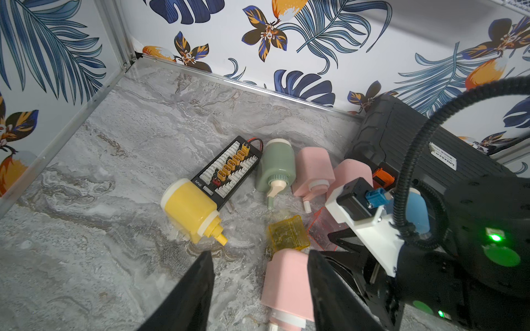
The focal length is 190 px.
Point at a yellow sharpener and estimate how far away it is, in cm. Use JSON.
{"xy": [192, 213], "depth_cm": 23.0}
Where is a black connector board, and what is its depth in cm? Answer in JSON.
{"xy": [229, 169], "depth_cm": 33.7}
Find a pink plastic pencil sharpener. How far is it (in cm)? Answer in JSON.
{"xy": [286, 283], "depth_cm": 21.8}
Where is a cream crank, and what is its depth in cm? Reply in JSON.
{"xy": [278, 185], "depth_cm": 29.8}
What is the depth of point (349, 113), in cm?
59.0
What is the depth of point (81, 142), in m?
0.325
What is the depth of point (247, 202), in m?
0.339
